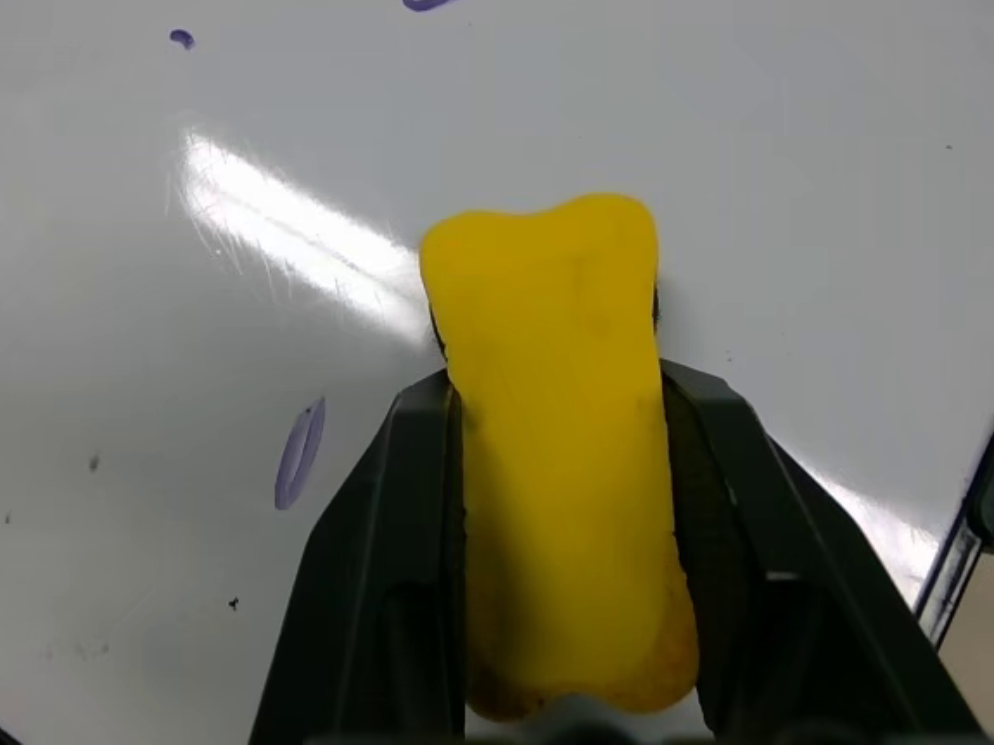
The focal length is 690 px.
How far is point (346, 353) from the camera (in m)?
0.119
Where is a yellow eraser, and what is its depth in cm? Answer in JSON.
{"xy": [578, 607], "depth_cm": 8.2}
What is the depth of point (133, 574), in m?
0.109
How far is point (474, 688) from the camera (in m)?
0.083
